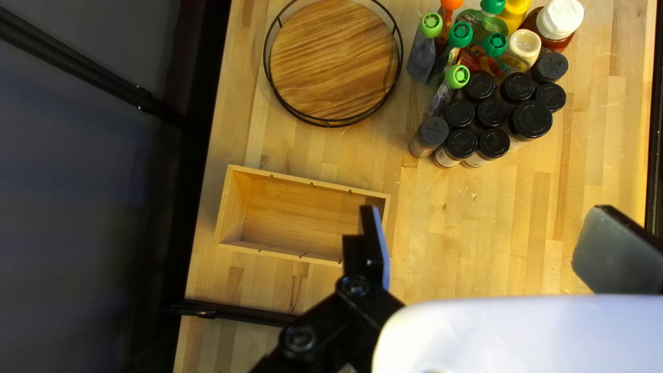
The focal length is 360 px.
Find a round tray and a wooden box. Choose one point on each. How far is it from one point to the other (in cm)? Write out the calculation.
Round tray: pixel (332, 51), depth: about 64.2 cm
Wooden box: pixel (288, 214), depth: about 63.9 cm
Difference across the image: about 29.9 cm
Depth difference = 64.2 - 63.9 = 0.3 cm
Distance = sqrt(difference across the image^2 + depth difference^2) = sqrt(29.9^2 + 0.3^2) = 29.9 cm
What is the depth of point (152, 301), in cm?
78.8
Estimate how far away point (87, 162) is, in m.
0.59
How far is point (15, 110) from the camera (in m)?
0.47
